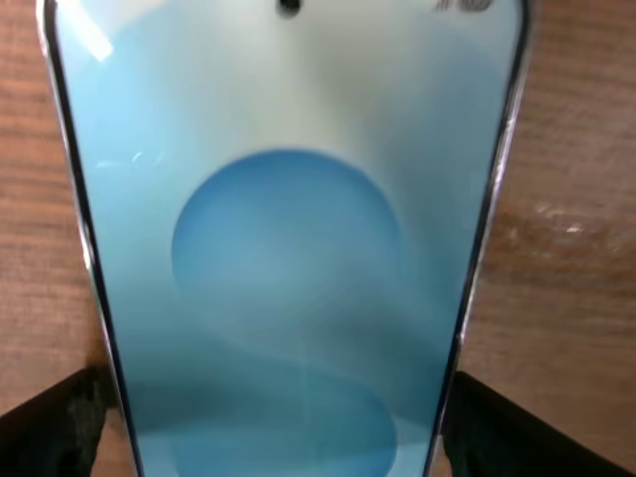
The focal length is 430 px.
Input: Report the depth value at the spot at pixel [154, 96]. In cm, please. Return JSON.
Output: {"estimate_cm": 6.7}
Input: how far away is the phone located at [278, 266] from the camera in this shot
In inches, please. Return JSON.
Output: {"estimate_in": 3.2}
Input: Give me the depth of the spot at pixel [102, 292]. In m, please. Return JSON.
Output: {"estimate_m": 0.081}
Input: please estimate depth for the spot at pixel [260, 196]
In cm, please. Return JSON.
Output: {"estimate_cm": 7.6}
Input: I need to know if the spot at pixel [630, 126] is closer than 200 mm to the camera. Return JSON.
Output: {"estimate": true}
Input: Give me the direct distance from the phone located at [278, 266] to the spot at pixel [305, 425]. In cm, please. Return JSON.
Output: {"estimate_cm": 4.1}
